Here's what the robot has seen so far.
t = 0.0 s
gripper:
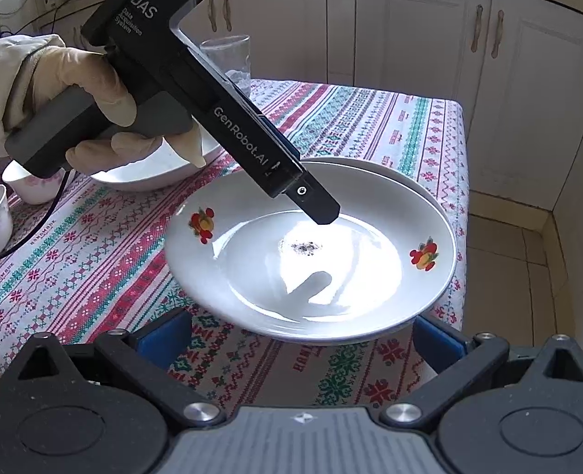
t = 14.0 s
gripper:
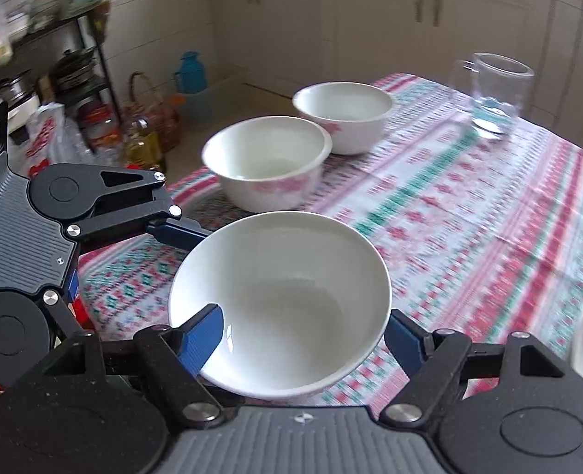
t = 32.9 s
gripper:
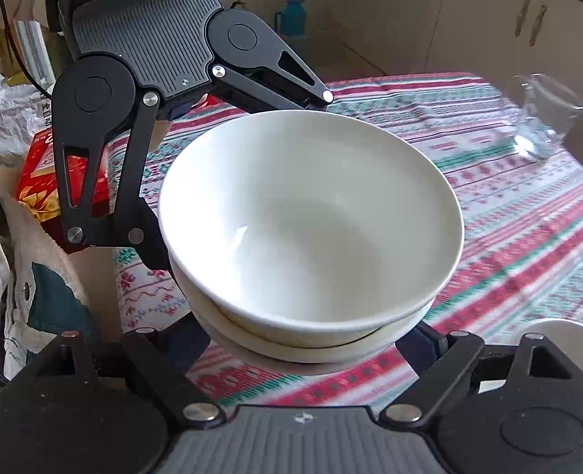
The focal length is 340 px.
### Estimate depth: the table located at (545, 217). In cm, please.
29.3 centimetres

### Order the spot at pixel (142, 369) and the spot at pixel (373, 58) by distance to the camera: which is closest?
the spot at pixel (142, 369)

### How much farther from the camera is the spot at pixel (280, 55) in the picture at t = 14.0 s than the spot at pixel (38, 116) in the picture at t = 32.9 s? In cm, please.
74.8 centimetres

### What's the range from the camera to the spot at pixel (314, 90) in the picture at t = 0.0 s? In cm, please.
51.1 centimetres

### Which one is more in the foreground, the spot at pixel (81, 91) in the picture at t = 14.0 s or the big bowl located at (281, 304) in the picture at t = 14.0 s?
the big bowl located at (281, 304) in the picture at t = 14.0 s

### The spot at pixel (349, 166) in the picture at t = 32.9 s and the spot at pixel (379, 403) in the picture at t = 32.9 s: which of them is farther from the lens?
the spot at pixel (379, 403) in the picture at t = 32.9 s

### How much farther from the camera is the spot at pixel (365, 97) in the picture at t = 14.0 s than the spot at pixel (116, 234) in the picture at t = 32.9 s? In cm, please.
24.5 centimetres

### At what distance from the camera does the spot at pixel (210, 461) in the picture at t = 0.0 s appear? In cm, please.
4.5 centimetres

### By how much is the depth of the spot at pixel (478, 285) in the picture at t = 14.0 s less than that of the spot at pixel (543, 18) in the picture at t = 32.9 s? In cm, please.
38.5 centimetres

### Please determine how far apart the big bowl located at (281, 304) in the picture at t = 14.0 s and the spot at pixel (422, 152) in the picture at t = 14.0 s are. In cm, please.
27.5 centimetres

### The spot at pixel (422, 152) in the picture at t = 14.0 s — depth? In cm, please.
36.2 centimetres

